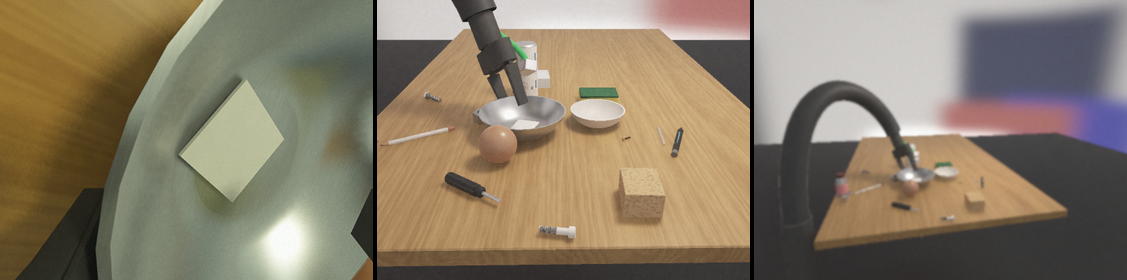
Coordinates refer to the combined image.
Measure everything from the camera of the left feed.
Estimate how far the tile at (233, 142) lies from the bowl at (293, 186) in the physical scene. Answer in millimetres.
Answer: roughly 68 millimetres
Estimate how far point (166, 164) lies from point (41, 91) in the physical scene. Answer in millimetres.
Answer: roughly 51 millimetres
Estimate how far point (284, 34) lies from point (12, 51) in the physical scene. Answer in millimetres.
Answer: roughly 98 millimetres
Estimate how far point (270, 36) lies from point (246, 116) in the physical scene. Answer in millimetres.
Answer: roughly 35 millimetres
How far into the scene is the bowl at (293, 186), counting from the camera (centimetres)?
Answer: roughly 15.1 centimetres
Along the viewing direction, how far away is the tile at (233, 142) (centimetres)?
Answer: roughly 11.2 centimetres
